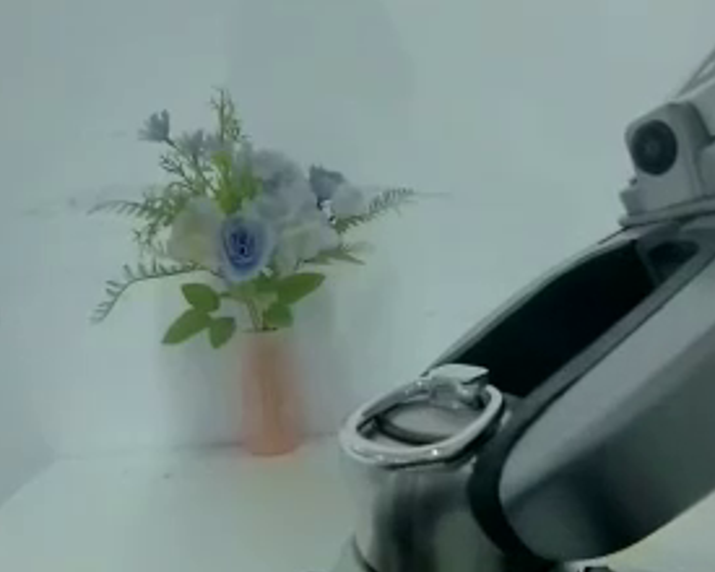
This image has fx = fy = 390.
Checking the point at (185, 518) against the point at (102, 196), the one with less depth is the point at (185, 518).
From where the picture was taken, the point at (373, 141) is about 47.3 cm away.
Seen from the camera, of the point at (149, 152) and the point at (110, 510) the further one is the point at (149, 152).
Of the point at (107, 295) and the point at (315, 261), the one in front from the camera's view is the point at (315, 261).
